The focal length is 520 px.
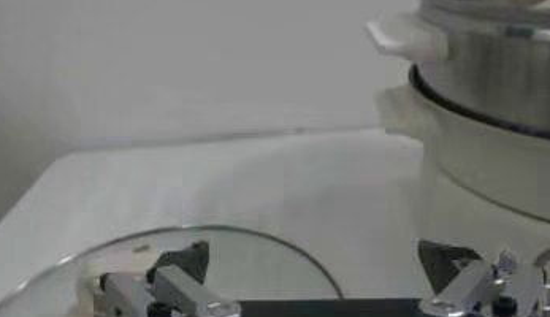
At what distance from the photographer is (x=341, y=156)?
63.3 centimetres

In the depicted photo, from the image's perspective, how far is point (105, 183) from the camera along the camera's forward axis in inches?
24.41

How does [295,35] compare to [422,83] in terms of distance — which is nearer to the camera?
[422,83]

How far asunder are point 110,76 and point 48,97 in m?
0.09

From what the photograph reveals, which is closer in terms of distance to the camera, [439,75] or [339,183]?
[439,75]

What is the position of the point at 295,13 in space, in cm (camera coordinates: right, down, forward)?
(2.6, -18.1, 64.2)

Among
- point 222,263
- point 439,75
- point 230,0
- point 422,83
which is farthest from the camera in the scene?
point 230,0

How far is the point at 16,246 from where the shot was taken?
512 mm

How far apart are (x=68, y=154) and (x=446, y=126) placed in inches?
20.74

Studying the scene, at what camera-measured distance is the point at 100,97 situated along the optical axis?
68.4 cm

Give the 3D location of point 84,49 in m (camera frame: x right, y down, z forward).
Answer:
(-0.241, -0.138, 0.658)

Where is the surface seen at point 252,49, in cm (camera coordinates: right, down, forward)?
(-2.8, -13.9, 66.1)

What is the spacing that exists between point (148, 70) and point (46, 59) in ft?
0.42

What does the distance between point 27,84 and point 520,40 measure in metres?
0.60

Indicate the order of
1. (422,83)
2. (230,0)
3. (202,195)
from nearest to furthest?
(422,83) → (202,195) → (230,0)

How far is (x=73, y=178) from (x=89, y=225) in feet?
0.42

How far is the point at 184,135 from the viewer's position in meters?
0.71

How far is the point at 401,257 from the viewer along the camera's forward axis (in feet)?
1.47

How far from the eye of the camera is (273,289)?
16.49 inches

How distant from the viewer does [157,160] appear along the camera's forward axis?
2.177 feet

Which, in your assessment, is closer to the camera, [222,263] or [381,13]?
[222,263]

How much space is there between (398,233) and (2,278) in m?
0.35

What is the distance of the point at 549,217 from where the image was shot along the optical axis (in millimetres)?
313
